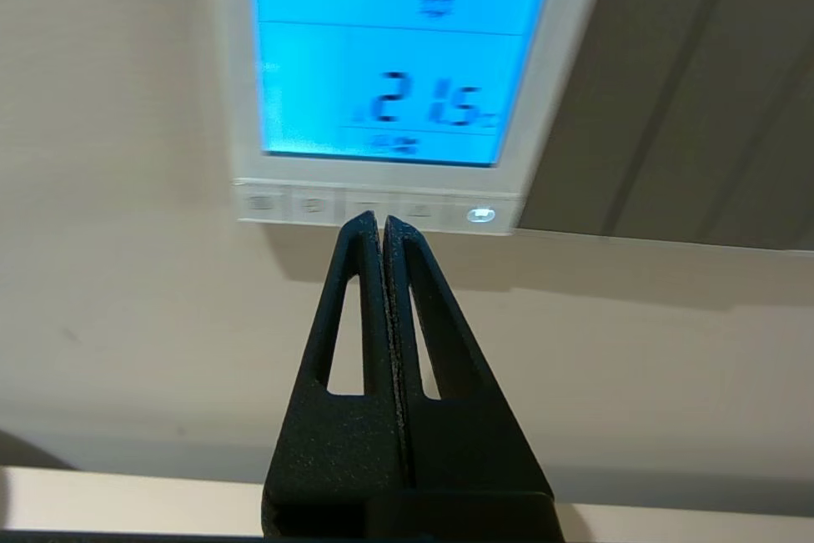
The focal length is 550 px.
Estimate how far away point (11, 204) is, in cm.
19.6
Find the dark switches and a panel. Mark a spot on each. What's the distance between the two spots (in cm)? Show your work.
Dark switches: at (421, 211), depth ~ 16.5 cm
Panel: at (386, 67), depth ~ 13.5 cm
Gap across the image ~ 3.6 cm
Depth gap = 16.5 - 13.5 = 3.0 cm
Total distance = sqrt(gap across the image**2 + depth gap**2) = sqrt(3.6**2 + 3.0**2) = 4.7 cm
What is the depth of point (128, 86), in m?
0.161
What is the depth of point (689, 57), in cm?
13.3
